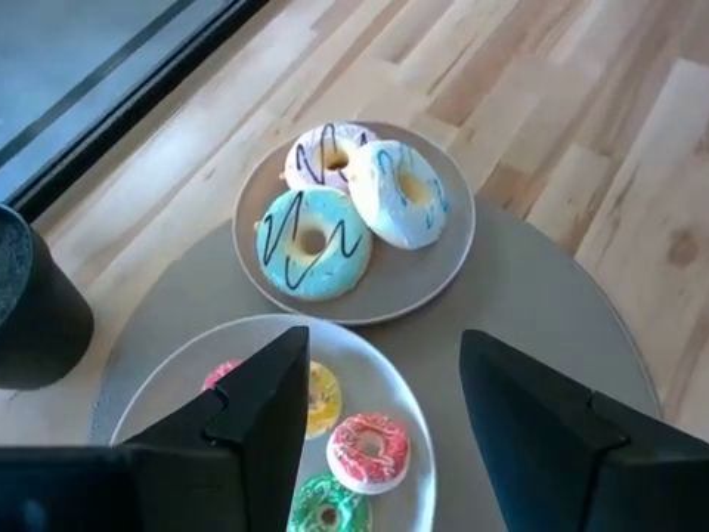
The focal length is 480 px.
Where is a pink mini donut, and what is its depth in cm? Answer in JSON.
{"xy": [368, 444], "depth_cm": 28.1}
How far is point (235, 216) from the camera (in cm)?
37.5
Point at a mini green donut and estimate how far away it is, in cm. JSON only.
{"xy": [328, 509], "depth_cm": 28.0}
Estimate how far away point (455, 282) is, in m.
0.358
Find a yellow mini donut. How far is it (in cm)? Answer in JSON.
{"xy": [325, 401], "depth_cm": 30.2}
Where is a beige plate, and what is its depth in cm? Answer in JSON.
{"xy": [408, 275], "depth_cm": 35.7}
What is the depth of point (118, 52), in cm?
210.3
